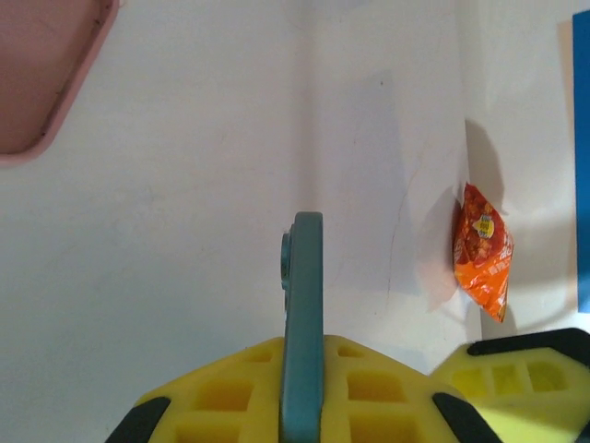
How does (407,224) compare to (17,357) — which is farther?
(407,224)

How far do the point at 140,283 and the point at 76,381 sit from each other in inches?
1.41

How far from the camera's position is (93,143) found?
120 mm

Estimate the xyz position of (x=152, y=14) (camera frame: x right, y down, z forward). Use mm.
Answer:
(-55, -79, 138)

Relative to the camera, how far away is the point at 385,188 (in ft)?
0.981

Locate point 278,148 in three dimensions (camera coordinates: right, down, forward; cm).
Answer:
(-0.9, -3.9, 19.5)

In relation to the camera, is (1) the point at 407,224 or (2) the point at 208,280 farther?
(1) the point at 407,224

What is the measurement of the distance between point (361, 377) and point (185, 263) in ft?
0.320

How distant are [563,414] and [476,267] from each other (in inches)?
13.15

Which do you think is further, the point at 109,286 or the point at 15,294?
the point at 109,286

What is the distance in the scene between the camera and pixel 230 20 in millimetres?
169

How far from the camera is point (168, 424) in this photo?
5.5 cm

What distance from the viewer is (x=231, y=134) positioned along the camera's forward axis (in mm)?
169

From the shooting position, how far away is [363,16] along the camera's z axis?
10.77 inches

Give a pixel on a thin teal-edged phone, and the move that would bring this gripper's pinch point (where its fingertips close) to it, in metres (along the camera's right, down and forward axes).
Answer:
(303, 295), offset (0.000, -0.019, -0.017)

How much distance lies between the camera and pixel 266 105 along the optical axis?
188 millimetres

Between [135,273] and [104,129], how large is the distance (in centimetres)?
5.1

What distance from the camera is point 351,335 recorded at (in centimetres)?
25.3
